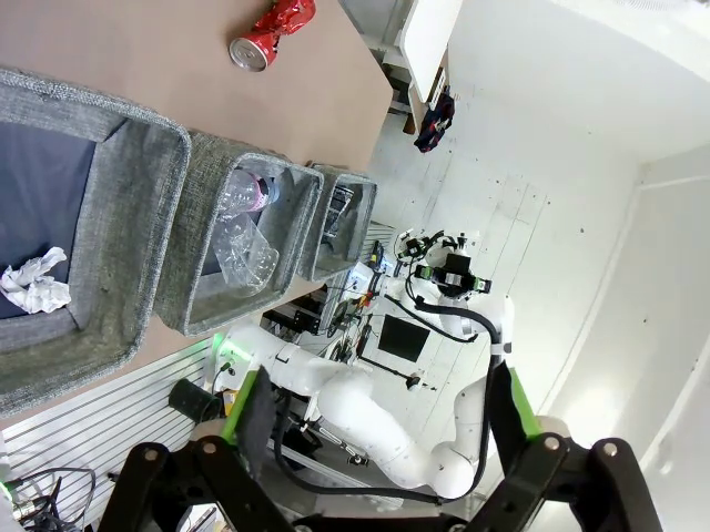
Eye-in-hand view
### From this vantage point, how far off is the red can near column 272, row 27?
approximately 40.1cm

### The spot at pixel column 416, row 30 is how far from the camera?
approximately 104.7cm

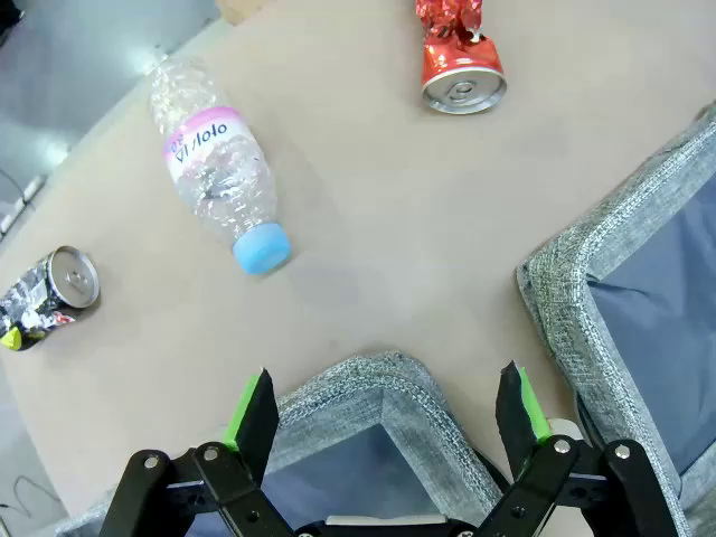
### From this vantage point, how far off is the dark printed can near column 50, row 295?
approximately 23.5cm

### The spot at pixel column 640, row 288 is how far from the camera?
approximately 21.0cm

